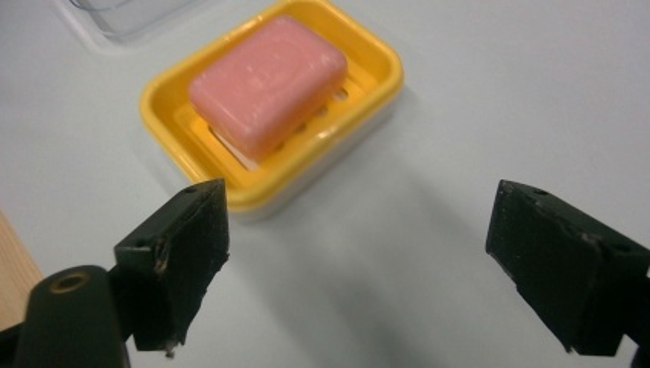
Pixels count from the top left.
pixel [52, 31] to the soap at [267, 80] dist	185mm
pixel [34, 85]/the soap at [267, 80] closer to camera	The soap at [267, 80]
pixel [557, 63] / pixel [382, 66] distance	140mm
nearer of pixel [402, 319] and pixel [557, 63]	Pixel [402, 319]
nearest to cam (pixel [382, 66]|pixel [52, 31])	Pixel [382, 66]
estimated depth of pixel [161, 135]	164mm
